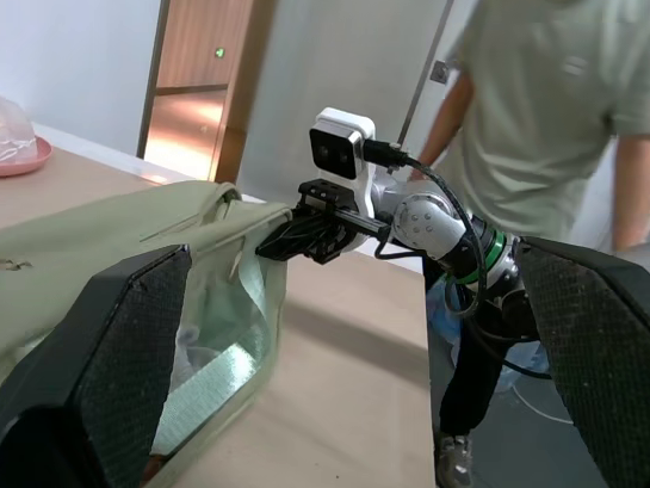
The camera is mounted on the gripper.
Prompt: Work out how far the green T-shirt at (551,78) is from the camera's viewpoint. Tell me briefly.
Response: Around 90.6 cm.

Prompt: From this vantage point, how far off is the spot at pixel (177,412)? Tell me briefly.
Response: Looks like 28.4 cm.

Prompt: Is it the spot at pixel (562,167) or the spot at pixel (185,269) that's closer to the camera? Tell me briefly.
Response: Looks like the spot at pixel (185,269).

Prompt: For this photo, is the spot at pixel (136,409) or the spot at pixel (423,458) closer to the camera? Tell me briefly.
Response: The spot at pixel (136,409) is closer to the camera.

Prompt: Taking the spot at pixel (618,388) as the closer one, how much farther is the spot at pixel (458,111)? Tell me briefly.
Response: 96.6 cm behind.

